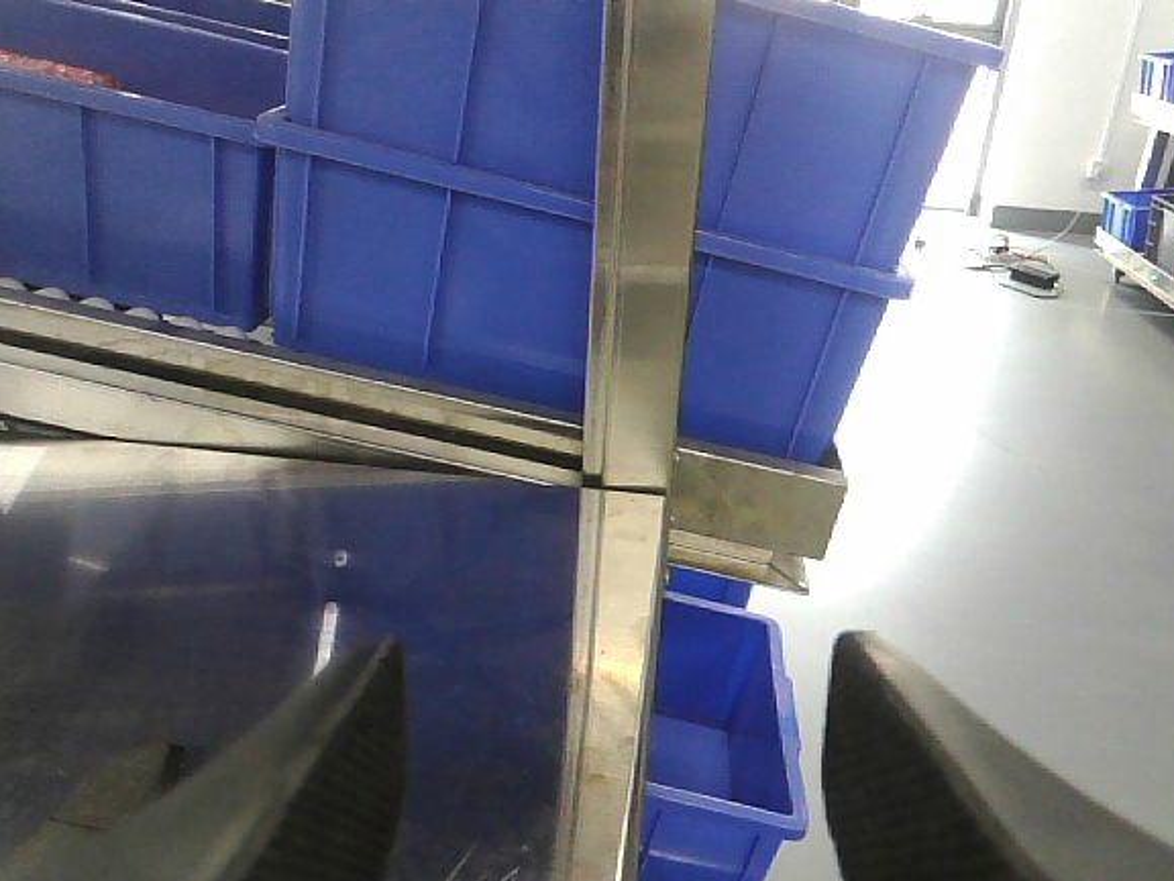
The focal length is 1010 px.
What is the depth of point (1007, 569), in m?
2.37
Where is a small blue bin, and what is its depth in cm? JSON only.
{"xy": [751, 814], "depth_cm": 104.5}
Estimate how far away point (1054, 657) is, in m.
2.08
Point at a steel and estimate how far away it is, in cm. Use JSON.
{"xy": [655, 39], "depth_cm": 59.0}
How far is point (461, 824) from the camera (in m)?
0.43
